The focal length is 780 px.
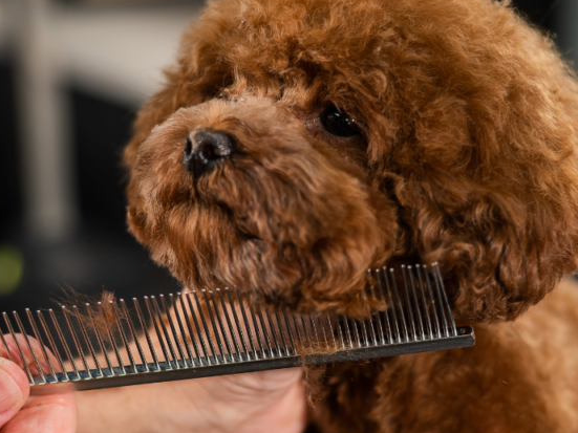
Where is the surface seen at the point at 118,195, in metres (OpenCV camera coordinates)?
(-0.53, -0.06, 2.39)

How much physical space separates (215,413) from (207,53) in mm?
385

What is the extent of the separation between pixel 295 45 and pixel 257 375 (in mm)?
335

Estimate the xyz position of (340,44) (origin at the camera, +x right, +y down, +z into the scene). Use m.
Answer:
(0.04, -0.14, 0.62)

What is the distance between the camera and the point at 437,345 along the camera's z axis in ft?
2.01

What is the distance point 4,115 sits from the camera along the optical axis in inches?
112

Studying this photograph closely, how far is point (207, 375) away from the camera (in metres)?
0.61

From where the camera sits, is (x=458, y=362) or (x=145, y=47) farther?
(x=145, y=47)

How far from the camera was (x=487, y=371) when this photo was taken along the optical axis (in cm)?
70

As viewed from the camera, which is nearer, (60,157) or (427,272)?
(427,272)

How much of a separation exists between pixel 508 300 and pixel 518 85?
0.17 meters

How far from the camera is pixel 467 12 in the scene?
2.16 feet

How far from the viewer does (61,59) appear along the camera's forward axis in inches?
105

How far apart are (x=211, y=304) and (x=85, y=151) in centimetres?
195

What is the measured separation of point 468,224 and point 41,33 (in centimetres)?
181

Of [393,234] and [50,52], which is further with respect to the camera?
[50,52]

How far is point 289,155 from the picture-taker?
23.2 inches

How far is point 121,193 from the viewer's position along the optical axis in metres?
2.38

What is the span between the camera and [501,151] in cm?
63

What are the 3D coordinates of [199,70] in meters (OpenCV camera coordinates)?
(-0.08, -0.14, 0.73)

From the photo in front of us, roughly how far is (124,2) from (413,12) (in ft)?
6.17
